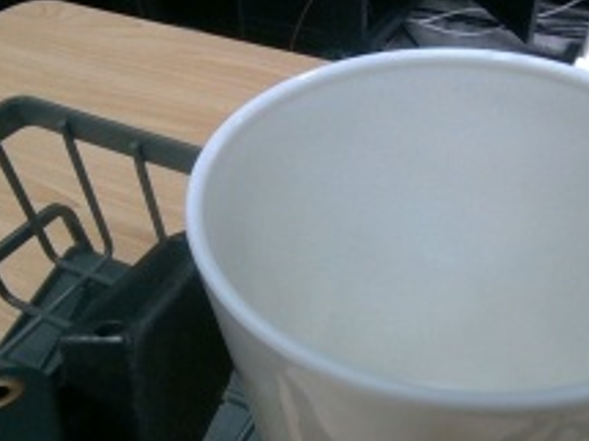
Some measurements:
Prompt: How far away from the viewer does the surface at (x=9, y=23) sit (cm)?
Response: 50.5 centimetres.

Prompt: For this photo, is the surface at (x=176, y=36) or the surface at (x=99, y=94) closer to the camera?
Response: The surface at (x=99, y=94).

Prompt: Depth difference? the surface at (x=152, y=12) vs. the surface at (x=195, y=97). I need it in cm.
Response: 103.4 centimetres.

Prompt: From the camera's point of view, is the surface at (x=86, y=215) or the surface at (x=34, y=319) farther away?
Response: The surface at (x=86, y=215).

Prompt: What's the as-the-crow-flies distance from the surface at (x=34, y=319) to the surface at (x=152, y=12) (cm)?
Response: 134.4 centimetres.

